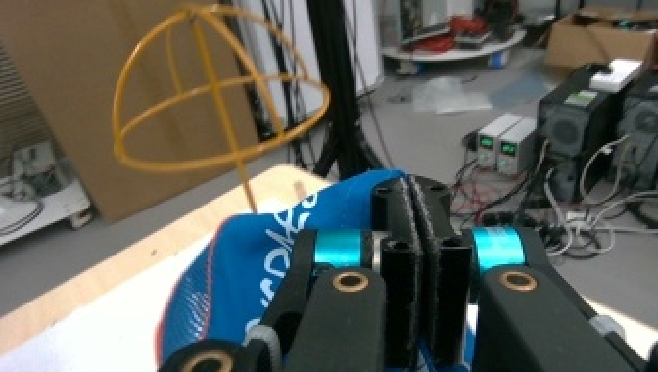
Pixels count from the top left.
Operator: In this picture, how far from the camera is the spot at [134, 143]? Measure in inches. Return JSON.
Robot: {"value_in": 69.4}
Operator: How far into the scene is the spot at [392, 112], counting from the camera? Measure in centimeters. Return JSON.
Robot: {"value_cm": 234.1}
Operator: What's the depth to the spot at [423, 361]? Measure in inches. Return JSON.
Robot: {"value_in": 3.7}
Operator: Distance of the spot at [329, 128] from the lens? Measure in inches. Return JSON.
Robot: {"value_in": 57.4}
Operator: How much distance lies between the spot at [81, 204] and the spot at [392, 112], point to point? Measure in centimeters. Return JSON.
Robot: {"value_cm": 153.8}
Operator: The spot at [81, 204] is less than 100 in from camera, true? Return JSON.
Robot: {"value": true}
